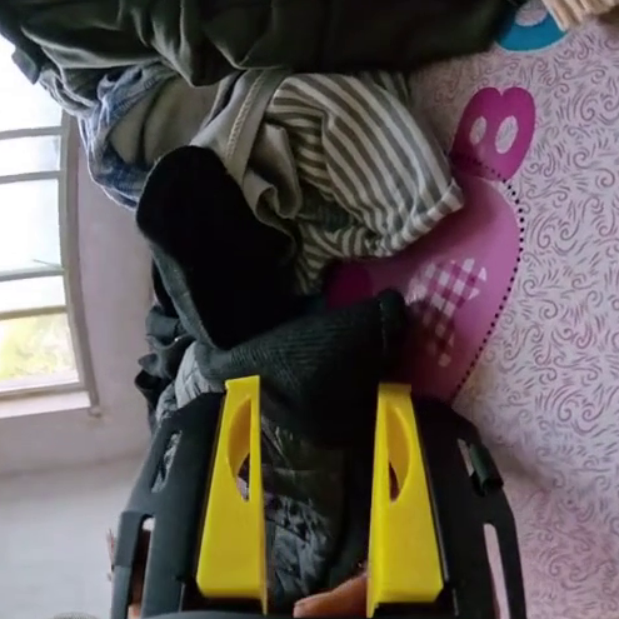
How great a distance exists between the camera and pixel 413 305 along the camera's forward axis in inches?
6.39

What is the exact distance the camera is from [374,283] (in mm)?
189

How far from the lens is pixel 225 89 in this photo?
0.185 metres

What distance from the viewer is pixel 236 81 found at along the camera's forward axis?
0.178 meters

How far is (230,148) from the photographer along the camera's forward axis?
0.179m

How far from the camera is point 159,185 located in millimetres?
179

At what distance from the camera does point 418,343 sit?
0.158m

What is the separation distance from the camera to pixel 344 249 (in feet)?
0.596
